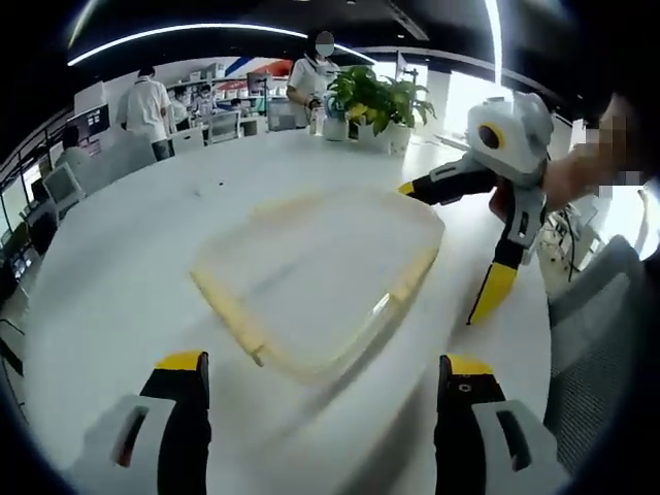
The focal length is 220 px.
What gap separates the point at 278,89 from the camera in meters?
3.49

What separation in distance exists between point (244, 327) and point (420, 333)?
143mm

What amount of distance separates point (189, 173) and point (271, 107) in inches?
87.56

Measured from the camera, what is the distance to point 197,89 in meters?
2.96

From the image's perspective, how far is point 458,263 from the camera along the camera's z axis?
23.9 centimetres

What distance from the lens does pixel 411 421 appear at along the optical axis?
106 millimetres

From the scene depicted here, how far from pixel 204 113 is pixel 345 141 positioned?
437.7 centimetres

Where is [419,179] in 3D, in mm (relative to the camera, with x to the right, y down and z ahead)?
(103, -84, 220)

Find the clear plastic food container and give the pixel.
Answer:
(320,273)

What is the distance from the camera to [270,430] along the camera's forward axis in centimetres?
10.0

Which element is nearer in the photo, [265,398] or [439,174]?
[265,398]

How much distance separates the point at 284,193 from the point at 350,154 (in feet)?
1.19

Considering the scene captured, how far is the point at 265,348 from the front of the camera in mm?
77

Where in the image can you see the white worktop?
(124, 268)

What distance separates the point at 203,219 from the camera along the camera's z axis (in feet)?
0.94

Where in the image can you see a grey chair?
(603, 340)

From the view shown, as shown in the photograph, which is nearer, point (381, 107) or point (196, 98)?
point (381, 107)

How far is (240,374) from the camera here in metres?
0.13

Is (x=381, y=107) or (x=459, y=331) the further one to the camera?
(x=381, y=107)

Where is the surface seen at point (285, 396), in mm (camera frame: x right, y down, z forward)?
(-28, 93, 120)
